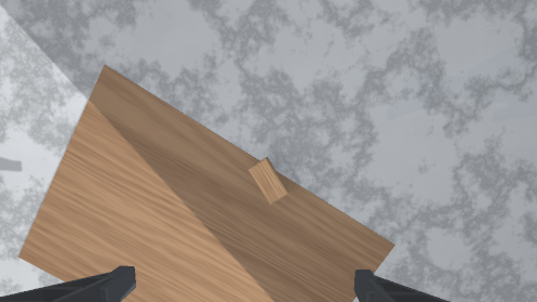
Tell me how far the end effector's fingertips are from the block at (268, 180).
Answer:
18.0 cm.
